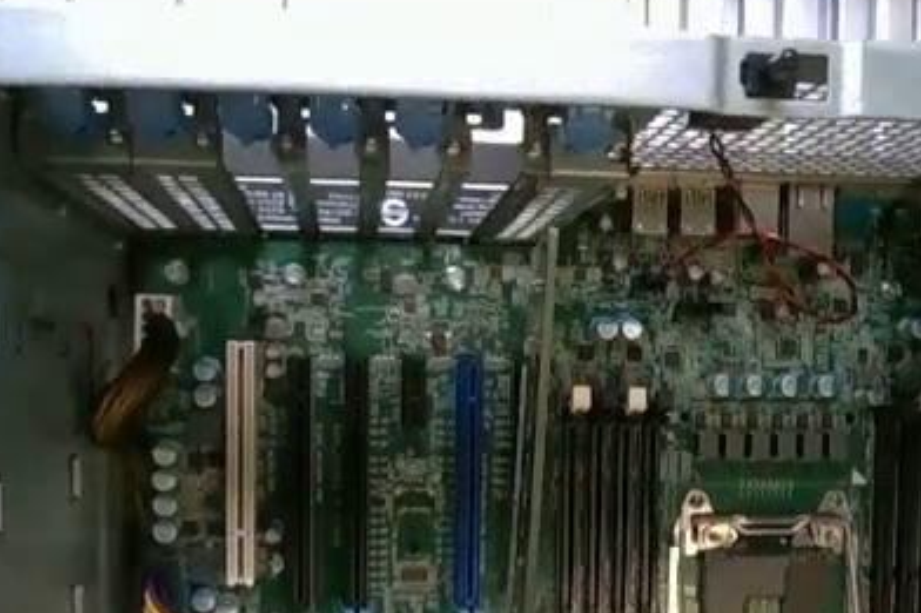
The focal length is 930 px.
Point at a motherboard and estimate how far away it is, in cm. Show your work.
Location: (590, 440)
Edges: (144, 509), (875, 451)
Size in pixels = √((875 − 144)² + (509 − 451)²) = 733 px
Real size ≈ 27.6 cm
Depth = focal length × real size ÷ size in pixels = 930 × 27.6 ÷ 733 = 35.0 cm
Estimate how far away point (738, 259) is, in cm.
35.0
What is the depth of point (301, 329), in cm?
33.5
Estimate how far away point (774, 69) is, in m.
0.192
